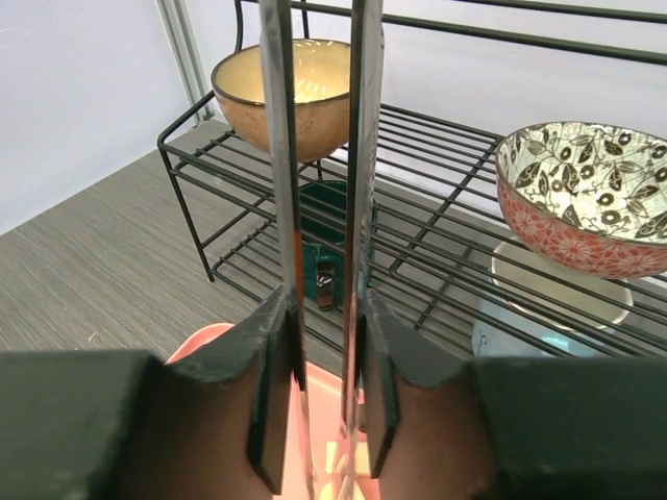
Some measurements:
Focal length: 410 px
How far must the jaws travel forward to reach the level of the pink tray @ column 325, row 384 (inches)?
around 2 inches
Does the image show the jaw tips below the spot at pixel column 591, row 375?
no
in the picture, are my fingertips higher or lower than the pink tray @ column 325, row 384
higher
